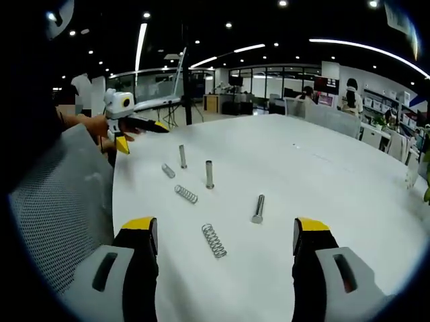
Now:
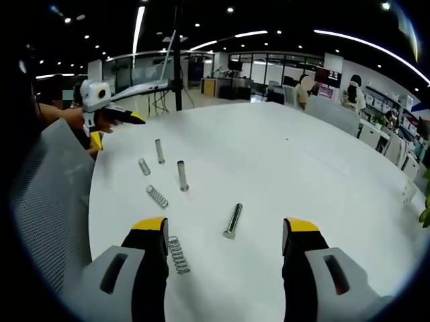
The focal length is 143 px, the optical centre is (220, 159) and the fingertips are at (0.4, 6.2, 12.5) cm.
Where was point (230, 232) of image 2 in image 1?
[258, 216]
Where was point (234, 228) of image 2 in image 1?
[261, 213]
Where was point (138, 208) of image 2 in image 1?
[168, 205]
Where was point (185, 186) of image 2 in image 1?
[211, 184]
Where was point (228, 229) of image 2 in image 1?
[256, 214]
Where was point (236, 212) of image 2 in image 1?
[260, 201]
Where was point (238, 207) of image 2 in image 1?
[261, 197]
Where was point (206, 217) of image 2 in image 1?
[234, 207]
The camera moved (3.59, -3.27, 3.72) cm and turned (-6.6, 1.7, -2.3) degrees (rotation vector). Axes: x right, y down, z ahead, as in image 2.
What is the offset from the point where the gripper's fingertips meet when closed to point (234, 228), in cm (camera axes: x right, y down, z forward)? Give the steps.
Same point in image 1: (261, 213)
Lens distortion: small
With the camera's turn undone = (261, 213) rotated by (6.6, -1.7, 2.3) degrees = (253, 196)
Shift in y = 196 - 228 = -32 px
Pixels from centre = 196 - 159 = 37 px
Depth = (focal length * move down - pixels from centre * move ahead) / shift = (143 * (-3.27) - 37 * 3.72) / (-32) = (-467.61 - 137.64) / (-32) = -605.25 / (-32) = 18.9 cm
Right of the camera: about 2.0 cm
Down from the camera: about 10.1 cm
From the fingertips = (right, down, depth) - fingertips = (2.0, 10.1, 18.9) - (0.4, 6.2, 12.5) = (1.6, 3.9, 6.4) cm
Between the fingers? no
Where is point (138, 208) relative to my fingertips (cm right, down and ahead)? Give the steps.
Same point in image 1: (168, 205)
Lens distortion: too large to triangulate
Depth by eye: about 20.6 cm
Right of the camera: about -14.1 cm
Down from the camera: about 8.5 cm
From the fingertips = (right, down, depth) - fingertips = (-14.1, 8.5, 20.6) - (0.4, 6.2, 12.5) = (-14.5, 2.3, 8.1) cm
Between the fingers? no
